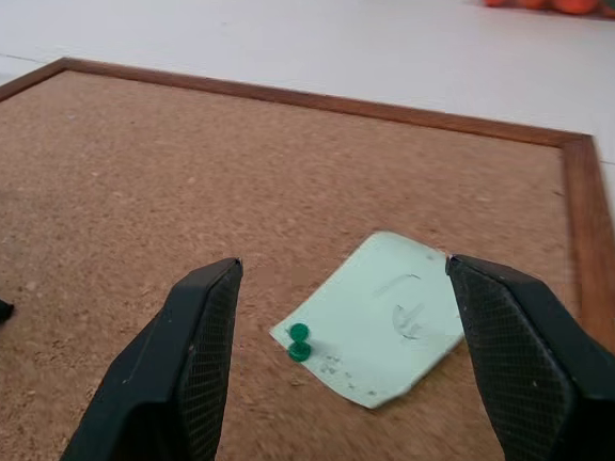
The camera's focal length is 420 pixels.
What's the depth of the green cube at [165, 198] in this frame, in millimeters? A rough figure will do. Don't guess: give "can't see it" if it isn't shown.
can't see it
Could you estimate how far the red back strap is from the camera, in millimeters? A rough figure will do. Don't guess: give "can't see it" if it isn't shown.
can't see it
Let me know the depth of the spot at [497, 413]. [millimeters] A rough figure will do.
79
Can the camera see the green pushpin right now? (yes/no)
yes
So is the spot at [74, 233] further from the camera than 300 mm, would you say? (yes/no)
no
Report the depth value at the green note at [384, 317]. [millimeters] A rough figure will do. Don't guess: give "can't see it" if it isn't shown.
147
